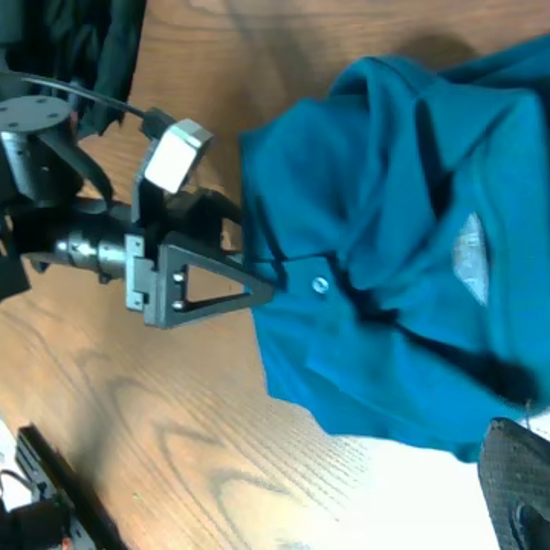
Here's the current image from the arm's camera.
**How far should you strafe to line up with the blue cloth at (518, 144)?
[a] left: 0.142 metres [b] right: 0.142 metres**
[b]

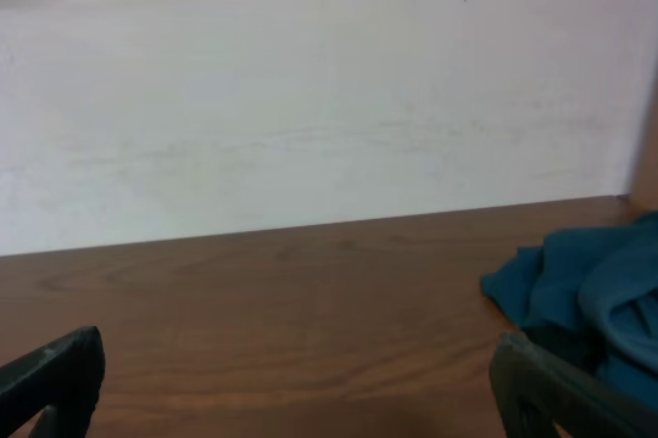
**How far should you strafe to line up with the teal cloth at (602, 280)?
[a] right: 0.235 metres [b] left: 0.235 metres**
[a]

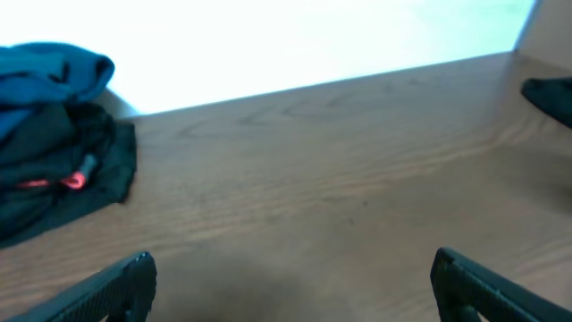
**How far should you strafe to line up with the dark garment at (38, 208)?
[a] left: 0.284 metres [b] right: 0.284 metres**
[a]

